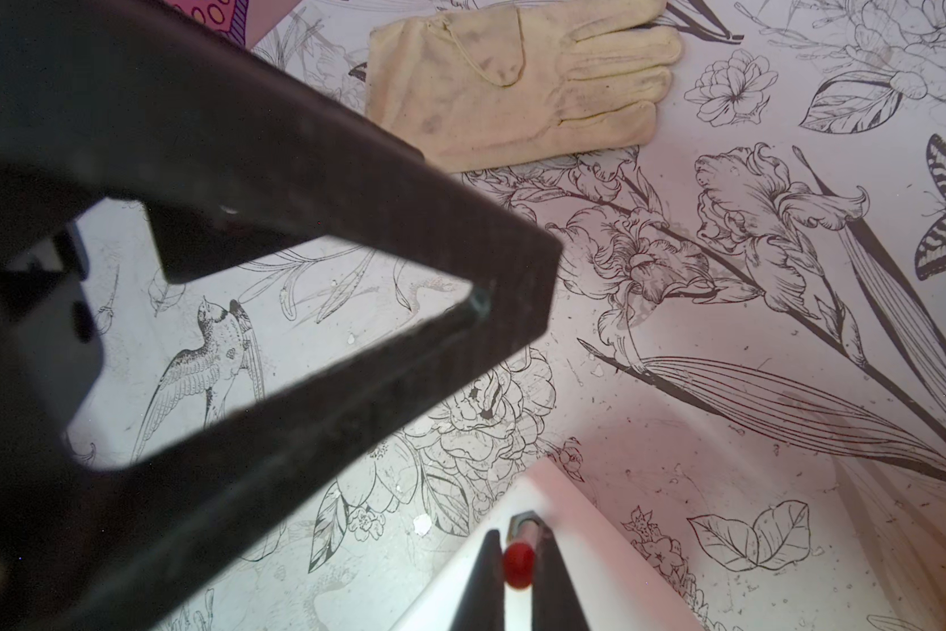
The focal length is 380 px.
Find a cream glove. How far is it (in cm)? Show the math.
Pixel: (498, 86)
Endpoints: (367, 103), (671, 63)
Size in pixels = √((671 - 367)² + (103 - 63)²) = 307 px
Actual size ≈ 23.4 cm
Depth = focal length · actual size / size in pixels = 380 · 23.4 / 307 = 29.0 cm
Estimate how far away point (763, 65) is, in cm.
28.2
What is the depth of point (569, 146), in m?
0.28
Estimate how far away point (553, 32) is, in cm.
30.1
